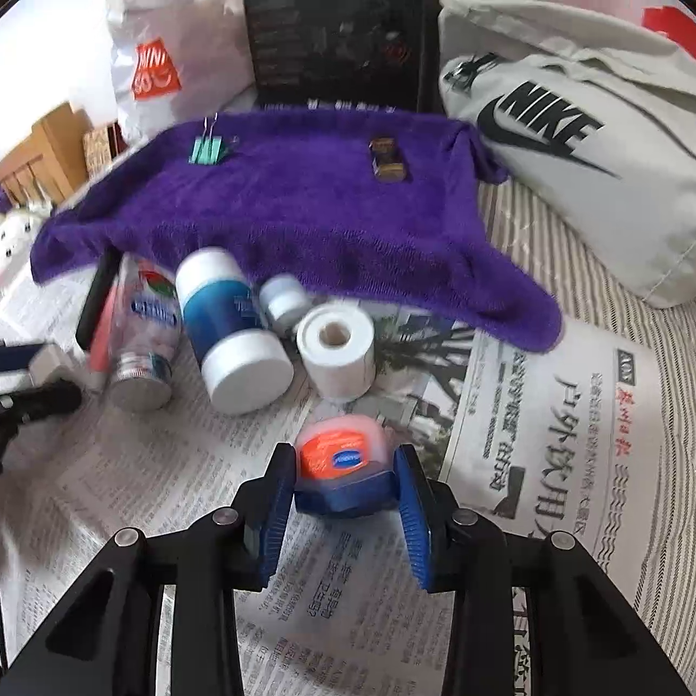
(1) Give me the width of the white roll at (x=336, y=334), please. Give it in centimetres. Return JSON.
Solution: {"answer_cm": 2.7}
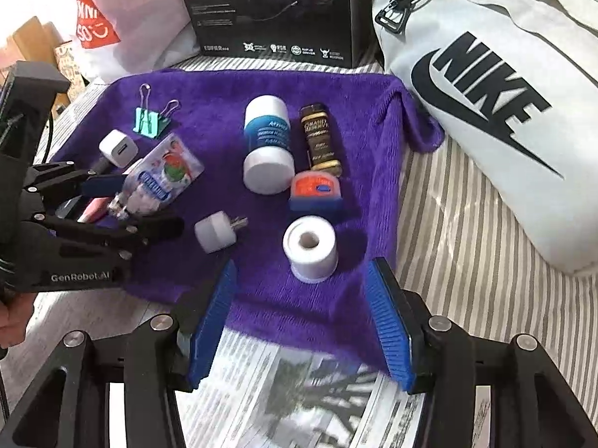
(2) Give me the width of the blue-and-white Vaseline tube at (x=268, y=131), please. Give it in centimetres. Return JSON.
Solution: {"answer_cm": 3.0}
